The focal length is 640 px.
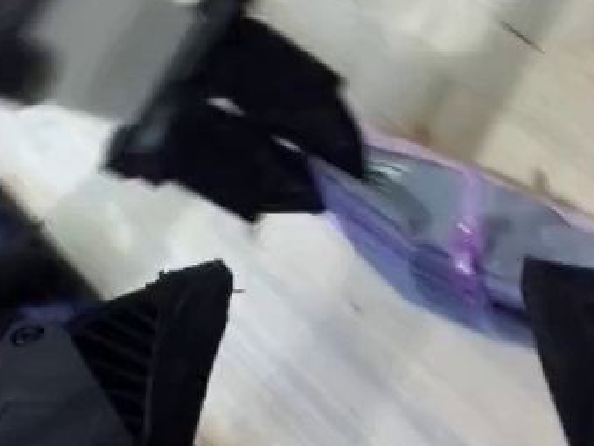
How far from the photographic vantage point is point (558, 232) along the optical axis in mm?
323

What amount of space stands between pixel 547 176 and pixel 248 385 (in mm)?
283

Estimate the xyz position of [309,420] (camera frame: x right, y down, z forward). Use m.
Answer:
(0.010, 0.149, 0.480)

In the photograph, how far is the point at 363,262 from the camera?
0.45m

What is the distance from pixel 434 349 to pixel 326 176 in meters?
0.16

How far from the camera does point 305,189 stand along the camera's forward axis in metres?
0.34

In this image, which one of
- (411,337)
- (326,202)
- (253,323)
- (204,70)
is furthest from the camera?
(253,323)

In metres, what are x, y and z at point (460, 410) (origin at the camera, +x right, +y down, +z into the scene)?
(0.108, 0.124, 0.411)

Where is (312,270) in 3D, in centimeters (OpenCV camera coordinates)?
(1.2, 3.5, 47.0)

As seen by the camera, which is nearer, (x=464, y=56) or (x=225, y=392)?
(x=464, y=56)

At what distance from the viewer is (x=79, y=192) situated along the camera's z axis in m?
0.60

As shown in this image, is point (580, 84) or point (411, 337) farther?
point (411, 337)

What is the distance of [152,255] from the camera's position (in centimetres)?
56.0

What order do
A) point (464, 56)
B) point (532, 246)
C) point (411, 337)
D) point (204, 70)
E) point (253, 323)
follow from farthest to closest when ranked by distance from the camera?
point (253, 323), point (411, 337), point (464, 56), point (532, 246), point (204, 70)

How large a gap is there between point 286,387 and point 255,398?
1.28 inches

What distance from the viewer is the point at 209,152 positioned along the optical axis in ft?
1.00

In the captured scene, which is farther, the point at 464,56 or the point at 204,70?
the point at 464,56

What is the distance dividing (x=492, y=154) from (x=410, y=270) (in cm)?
11.8

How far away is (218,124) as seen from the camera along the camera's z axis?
0.988 ft

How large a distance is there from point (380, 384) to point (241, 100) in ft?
0.78

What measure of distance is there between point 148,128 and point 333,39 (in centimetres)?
20.4

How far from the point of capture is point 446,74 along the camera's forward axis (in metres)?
0.40

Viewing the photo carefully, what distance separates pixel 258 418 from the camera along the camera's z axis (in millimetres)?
507
